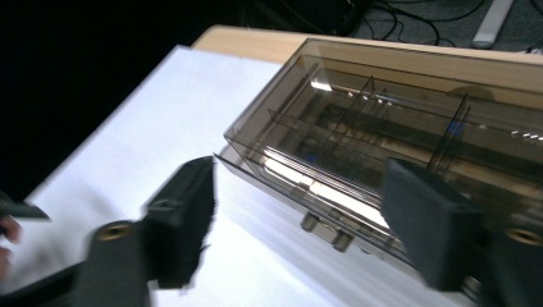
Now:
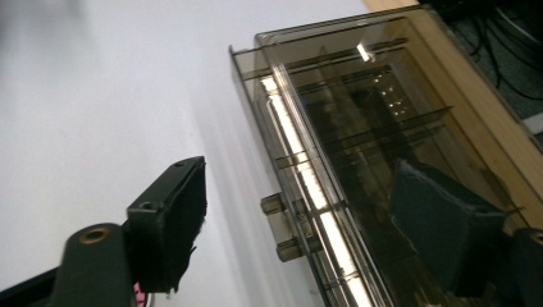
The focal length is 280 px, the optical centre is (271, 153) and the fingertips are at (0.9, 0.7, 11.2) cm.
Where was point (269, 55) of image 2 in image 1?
[241, 140]
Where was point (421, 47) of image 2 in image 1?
[330, 62]
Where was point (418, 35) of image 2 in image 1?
[319, 58]
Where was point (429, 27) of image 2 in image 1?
[321, 49]
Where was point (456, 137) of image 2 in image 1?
[397, 89]
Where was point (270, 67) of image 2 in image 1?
[248, 146]
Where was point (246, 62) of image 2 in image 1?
[231, 154]
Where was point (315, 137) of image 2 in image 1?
[311, 164]
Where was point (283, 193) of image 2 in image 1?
[312, 210]
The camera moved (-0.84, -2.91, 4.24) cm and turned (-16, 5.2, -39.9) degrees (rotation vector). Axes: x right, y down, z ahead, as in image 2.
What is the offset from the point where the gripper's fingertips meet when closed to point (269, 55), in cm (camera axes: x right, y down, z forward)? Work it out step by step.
In image 1: (241, 140)
Lens distortion: small
With the camera's turn undone = (241, 140) rotated by (16, -5.2, 39.9) degrees = (258, 37)
Parallax in y = 37 − 55 = -18 px
Pixels from centre = 37 − 153 = -116 px
Depth = (focal length × move down − pixels from centre × move ahead) ÷ parallax = (280 × (-2.91) − (-116) × 4.24) ÷ (-18) = (-814.8 − (-491.84)) ÷ (-18) = -322.96 ÷ (-18) = 17.9 cm
Right of the camera = (x − centre x) × depth ÷ focal length = (269 − 271) × 17.9 ÷ 280 = -0.1 cm
Down from the camera = (y − centre y) × depth ÷ focal length = (55 − 153) × 17.9 ÷ 280 = -6.3 cm
Offset = (right, down, depth) − fingertips = (-0.1, -6.3, 17.9) − (0.9, 0.7, 11.2) = (-1.0, -7.0, 6.7) cm
Between the fingers? no
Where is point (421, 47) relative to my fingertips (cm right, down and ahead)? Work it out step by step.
In image 1: (330, 62)
Lens distortion: small
With the camera's turn undone = (330, 62) rotated by (16, -5.2, 39.9) degrees = (386, 34)
Parallax in x = 386 − 421 = -35 px
Pixels from centre = 386 − 271 = 115 px
Depth = (focal length × move right − pixels from centre × move ahead) ÷ parallax = (280 × (-0.84) − 115 × 4.24) ÷ (-35) = (-235.2 − 487.6) ÷ (-35) = -722.8 ÷ (-35) = 20.7 cm
Right of the camera ≈ 11.3 cm
Down from the camera ≈ -7.9 cm
Offset = (right, down, depth) − fingertips = (11.3, -7.9, 20.7) − (0.9, 0.7, 11.2) = (10.4, -8.6, 9.5) cm
Between the fingers? no
